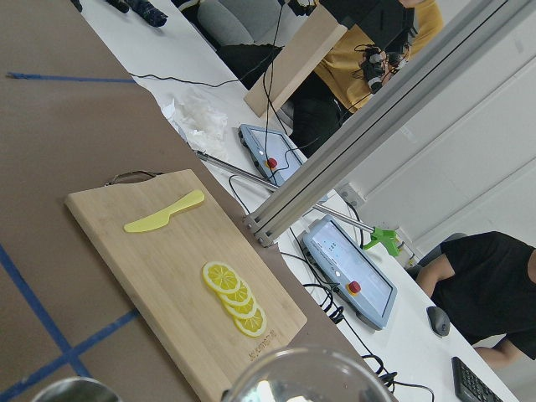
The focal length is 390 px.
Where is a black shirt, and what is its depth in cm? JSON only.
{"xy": [488, 299], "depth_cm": 151.3}
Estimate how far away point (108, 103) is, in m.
0.685
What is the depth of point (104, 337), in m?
0.421
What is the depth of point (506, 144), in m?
2.149
